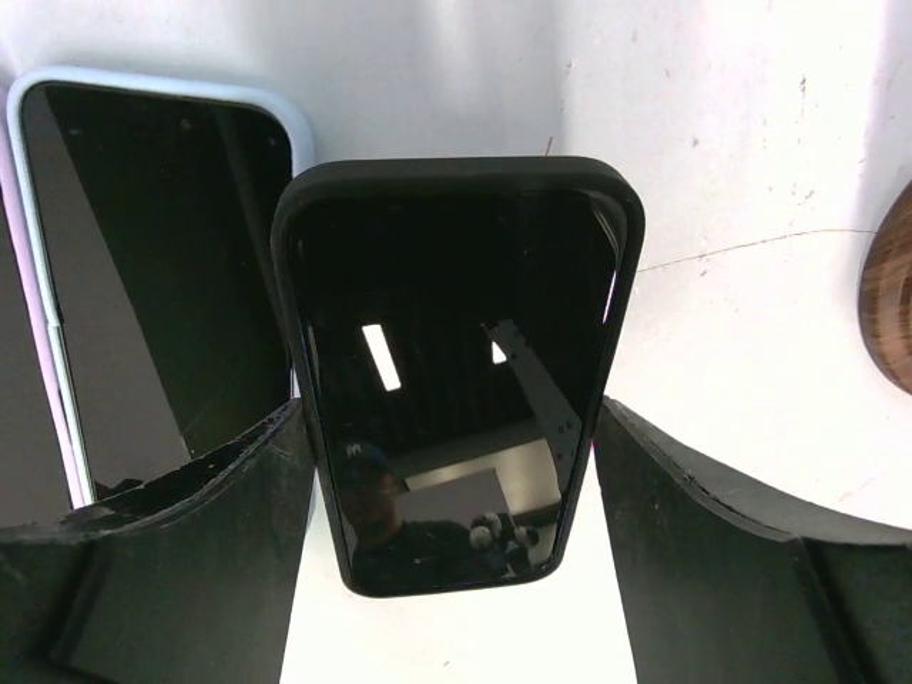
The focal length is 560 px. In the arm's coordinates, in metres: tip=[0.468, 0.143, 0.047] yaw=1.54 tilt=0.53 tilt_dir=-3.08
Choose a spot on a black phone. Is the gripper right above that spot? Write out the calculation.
Black phone: at (456, 356)
Going straight down, the gripper lands at: (457, 408)
Error right in the picture: about 0.000 m
Error up in the picture: about 0.019 m
Picture right, in the arm's axes = (cos(yaw), sin(yaw)) = (cos(1.54), sin(1.54)) = (0.031, 1.000)
Picture up, in the arm's axes = (-sin(yaw), cos(yaw)) = (-1.000, 0.031)
Move = error right * picture right + error up * picture up = 0.000 * (0.031, 1.000) + 0.019 * (-1.000, 0.031) = (-0.019, 0.001) m
New position = tip + move = (0.468, 0.143) + (-0.019, 0.001) = (0.449, 0.144) m
Distance to move = sqrt((-0.019)^2 + 0.001^2) = 0.019 m
Lined up (within 0.02 m)? 0.019 < 0.02, so yes
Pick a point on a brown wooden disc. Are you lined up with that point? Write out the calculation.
Brown wooden disc: at (891, 307)
Going straight down, the gripper lands at: (457, 408)
Error right in the picture: about 0.123 m
Error up in the picture: about 0.022 m
Picture right, in the arm's axes = (cos(yaw), sin(yaw)) = (cos(1.54), sin(1.54)) = (0.031, 1.000)
Picture up, in the arm's axes = (-sin(yaw), cos(yaw)) = (-1.000, 0.031)
Move = error right * picture right + error up * picture up = 0.123 * (0.031, 1.000) + 0.022 * (-1.000, 0.031) = (-0.018, 0.124) m
New position = tip + move = (0.468, 0.143) + (-0.018, 0.124) = (0.450, 0.267) m
Distance to move = sqrt((-0.018)^2 + 0.124^2) = 0.125 m
Lined up (within 0.02 m)? 0.125 >= 0.02, so no
